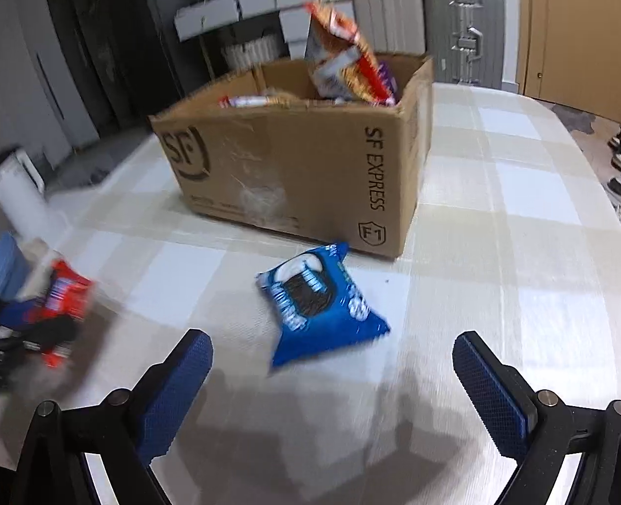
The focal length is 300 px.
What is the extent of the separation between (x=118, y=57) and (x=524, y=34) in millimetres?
2742

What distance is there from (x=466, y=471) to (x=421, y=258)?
0.482 feet

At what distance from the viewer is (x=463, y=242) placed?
210 millimetres

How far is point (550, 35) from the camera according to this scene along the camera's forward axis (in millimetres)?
1024

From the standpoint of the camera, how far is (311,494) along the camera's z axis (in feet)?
0.401

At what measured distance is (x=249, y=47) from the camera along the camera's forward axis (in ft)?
4.562

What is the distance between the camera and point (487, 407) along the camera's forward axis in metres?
0.073

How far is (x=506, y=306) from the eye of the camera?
16.8 centimetres

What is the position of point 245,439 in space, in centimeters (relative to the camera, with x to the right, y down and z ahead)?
(-4.0, 10.8, 14.9)

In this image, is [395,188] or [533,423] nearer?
[533,423]

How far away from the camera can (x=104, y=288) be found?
25.8 centimetres

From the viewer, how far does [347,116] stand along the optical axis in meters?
0.139

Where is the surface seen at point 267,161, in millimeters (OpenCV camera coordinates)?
(-28, -58, 188)

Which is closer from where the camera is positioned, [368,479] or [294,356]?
[368,479]

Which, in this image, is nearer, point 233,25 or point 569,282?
point 569,282

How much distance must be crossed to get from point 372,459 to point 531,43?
2136 mm

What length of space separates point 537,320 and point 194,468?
0.775ft
